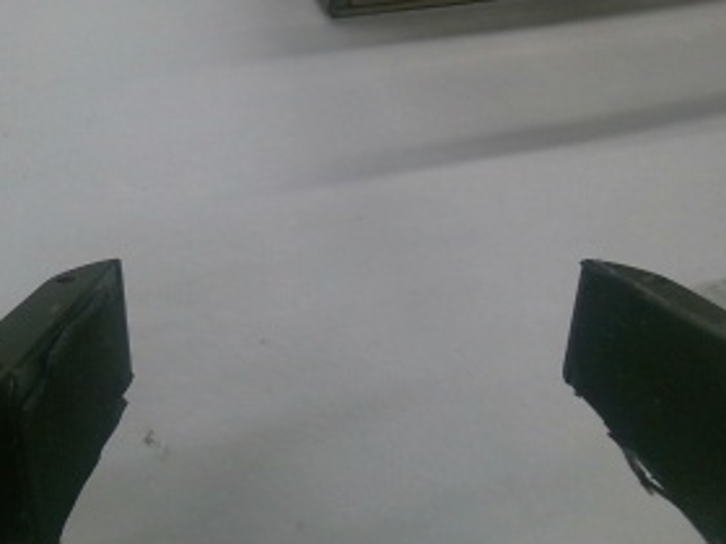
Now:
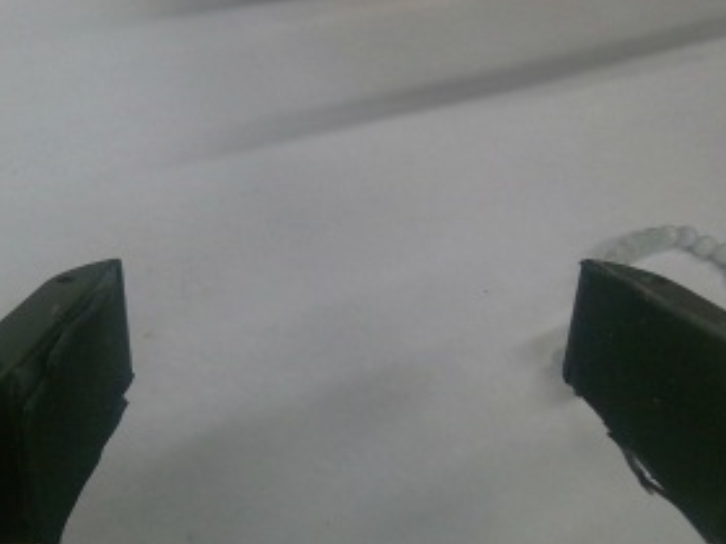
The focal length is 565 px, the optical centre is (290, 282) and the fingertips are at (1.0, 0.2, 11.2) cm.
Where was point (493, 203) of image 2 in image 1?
[582, 242]
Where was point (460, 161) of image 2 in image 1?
[551, 202]
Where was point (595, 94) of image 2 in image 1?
[685, 145]
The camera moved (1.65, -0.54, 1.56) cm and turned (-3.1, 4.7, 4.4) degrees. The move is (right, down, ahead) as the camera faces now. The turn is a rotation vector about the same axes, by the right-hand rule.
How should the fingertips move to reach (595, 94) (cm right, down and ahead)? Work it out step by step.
Same point in image 1: (685, 145)
Lens distortion: small, but there's too little parallax to triangulate reliably
Estimated depth ≈ 20.1 cm
Right of the camera = (x − centre x) × depth ÷ focal length = (595 − 290) × 20.1 ÷ 565 = 10.9 cm
Down from the camera = (y − centre y) × depth ÷ focal length = (94 − 282) × 20.1 ÷ 565 = -6.7 cm
From the fingertips = (right, down, depth) − fingertips = (10.9, -6.7, 20.1) − (1.0, 0.2, 11.2) = (9.9, -6.9, 8.9) cm
Between the fingers? no
